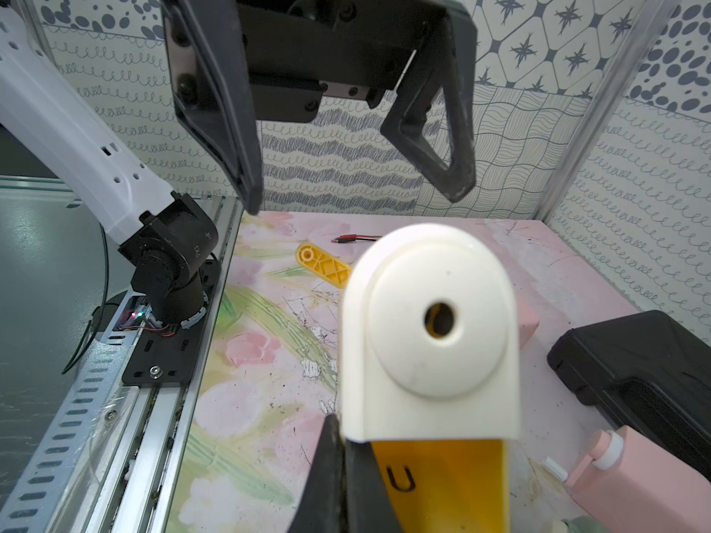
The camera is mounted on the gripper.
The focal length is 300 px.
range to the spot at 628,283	608 millimetres
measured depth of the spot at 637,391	365 millimetres
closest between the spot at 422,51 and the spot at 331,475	the spot at 331,475
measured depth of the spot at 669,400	345 millimetres
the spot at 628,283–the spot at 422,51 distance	679 millimetres
